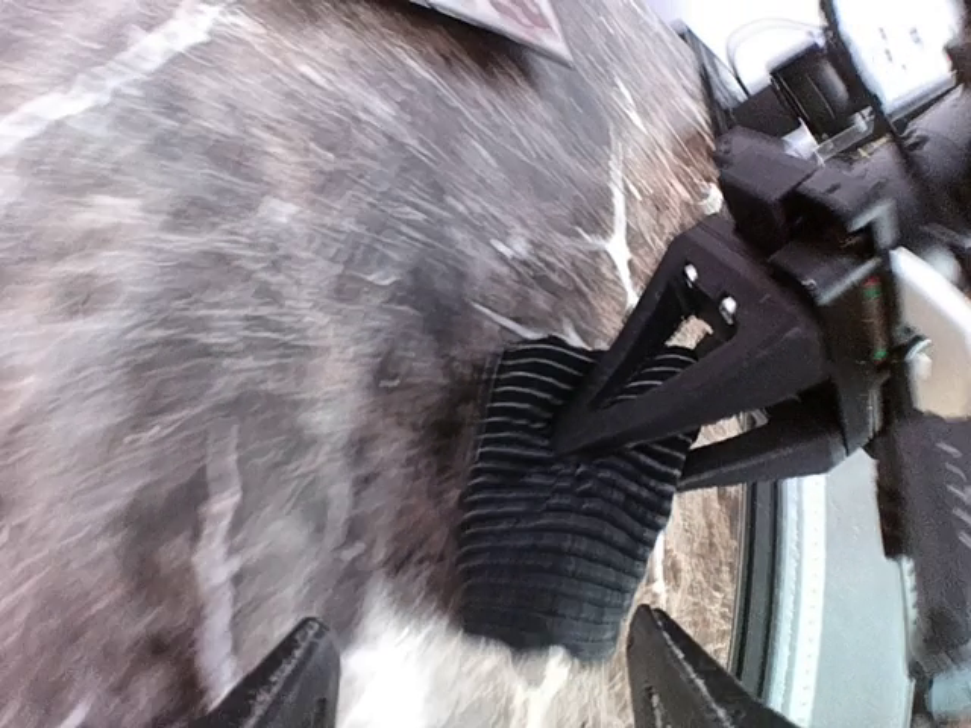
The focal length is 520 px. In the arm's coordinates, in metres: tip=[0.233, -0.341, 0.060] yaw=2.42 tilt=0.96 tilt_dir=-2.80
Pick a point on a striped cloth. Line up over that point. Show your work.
Striped cloth: pixel (557, 531)
Where the gripper would land: (378, 618)
Gap right in the picture ≈ 0.038 m
Gap up in the picture ≈ 0.025 m
Picture right, in the arm's axes = (cos(yaw), sin(yaw)) = (cos(2.42), sin(2.42)) = (-0.751, 0.661)
Picture up, in the arm's axes = (-sin(yaw), cos(yaw)) = (-0.661, -0.751)
Move = gap right * picture right + gap up * picture up = 0.038 * (-0.751, 0.661) + 0.025 * (-0.661, -0.751) = (-0.045, 0.006) m
New position = tip + move = (0.233, -0.341) + (-0.045, 0.006) = (0.188, -0.335) m
Distance to move = sqrt((-0.045)^2 + 0.006^2) = 0.045 m
Lined up already (within 0.02 m)? 0.045 >= 0.02, so no
